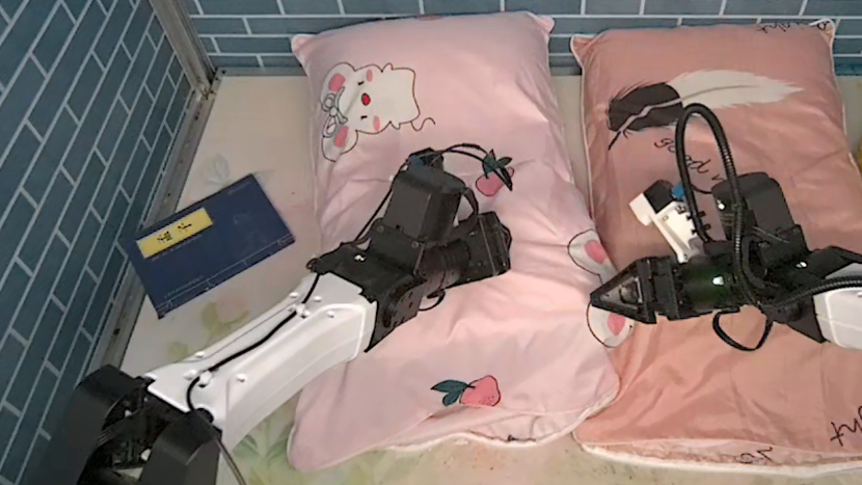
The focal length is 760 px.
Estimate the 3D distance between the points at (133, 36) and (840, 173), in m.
0.997
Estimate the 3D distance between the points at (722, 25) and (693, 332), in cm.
51.0
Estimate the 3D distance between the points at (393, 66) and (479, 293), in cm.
36.4
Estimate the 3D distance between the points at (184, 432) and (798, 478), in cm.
66.7
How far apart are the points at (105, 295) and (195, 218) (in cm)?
14.6
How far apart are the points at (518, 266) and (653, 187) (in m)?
0.177
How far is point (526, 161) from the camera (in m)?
0.979
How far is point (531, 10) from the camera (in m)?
1.180
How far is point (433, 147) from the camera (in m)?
0.813
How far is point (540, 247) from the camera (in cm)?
89.1
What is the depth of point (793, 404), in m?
0.874
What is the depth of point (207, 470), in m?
0.438
